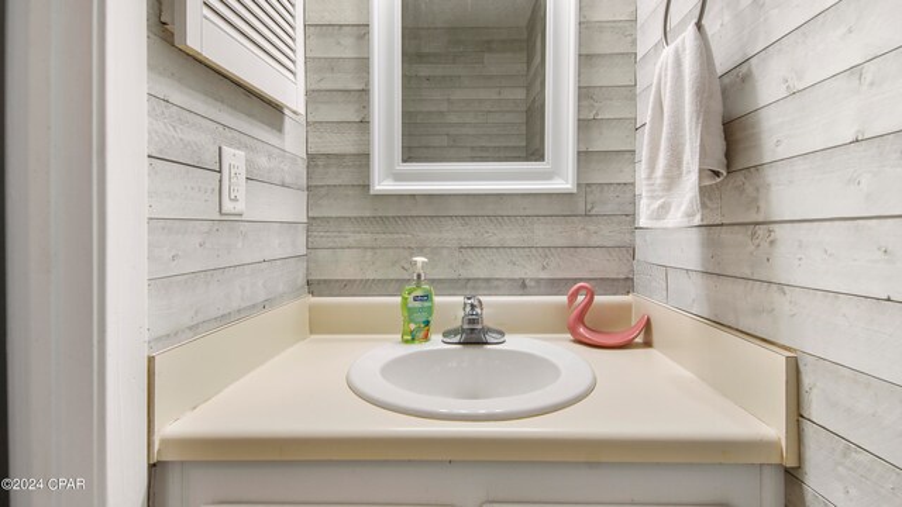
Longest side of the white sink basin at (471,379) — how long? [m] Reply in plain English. 0.52 m.
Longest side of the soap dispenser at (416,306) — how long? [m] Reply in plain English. 0.19 m.
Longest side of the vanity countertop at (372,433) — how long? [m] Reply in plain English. 0.93 m.
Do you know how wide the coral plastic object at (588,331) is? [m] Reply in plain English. 0.17 m, roughly.
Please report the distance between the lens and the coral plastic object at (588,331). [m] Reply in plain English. Roughly 1.28 m.
